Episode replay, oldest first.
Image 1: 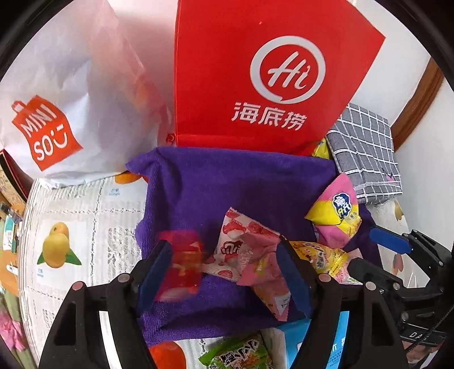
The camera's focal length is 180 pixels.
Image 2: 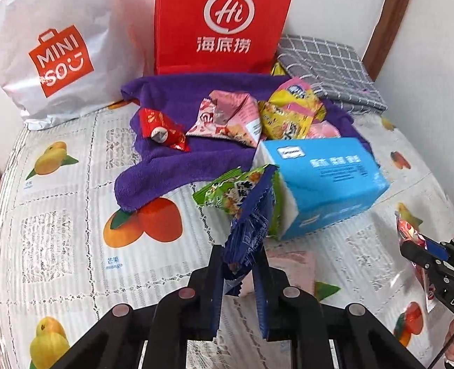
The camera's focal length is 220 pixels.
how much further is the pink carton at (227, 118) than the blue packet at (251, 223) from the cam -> About 148mm further away.
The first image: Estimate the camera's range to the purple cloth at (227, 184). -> Estimated at 231mm.
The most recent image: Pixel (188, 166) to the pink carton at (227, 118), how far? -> It's about 77mm.
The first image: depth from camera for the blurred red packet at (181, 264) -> It's roughly 161mm from the lens.
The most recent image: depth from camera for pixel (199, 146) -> Approximately 270mm.
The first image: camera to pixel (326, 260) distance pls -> I'd estimate 155mm.
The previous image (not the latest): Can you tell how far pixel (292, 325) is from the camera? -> About 118mm from the camera.
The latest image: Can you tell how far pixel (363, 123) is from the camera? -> Approximately 418mm.
